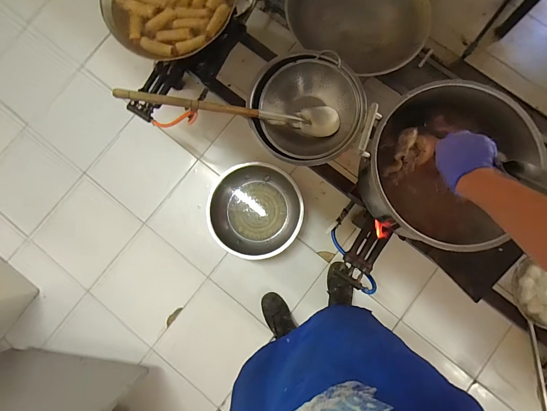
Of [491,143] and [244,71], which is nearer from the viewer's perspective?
[491,143]

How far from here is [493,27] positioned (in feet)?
4.256

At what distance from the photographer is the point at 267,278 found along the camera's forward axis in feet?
4.501

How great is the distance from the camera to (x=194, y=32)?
3.211ft

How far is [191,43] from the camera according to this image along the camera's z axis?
3.209 ft

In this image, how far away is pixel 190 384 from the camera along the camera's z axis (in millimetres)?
1361

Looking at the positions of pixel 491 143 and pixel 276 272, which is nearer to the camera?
pixel 491 143

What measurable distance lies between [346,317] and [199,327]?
0.839 meters

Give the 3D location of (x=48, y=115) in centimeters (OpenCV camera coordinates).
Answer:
(-109.3, -44.2, 153.2)

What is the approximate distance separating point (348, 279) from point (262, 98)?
691mm

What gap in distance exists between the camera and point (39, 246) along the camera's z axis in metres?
1.398

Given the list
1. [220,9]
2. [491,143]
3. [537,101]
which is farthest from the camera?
[537,101]

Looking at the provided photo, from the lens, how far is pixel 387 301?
131.7cm

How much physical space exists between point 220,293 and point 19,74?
1.429m

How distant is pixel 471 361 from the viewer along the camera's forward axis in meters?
1.285

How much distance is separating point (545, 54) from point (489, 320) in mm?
1253

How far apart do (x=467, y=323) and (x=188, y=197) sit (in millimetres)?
1343

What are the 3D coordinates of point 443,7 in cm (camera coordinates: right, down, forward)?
(79.2, -92.4, 134.4)

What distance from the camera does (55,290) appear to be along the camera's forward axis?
139.0 cm

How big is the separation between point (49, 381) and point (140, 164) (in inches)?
33.36

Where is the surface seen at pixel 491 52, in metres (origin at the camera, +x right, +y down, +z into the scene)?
(0.993, -0.695, 1.314)

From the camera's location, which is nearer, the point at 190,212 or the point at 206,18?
the point at 206,18

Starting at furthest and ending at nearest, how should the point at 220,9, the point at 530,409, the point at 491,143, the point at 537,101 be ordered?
the point at 537,101 → the point at 530,409 → the point at 220,9 → the point at 491,143
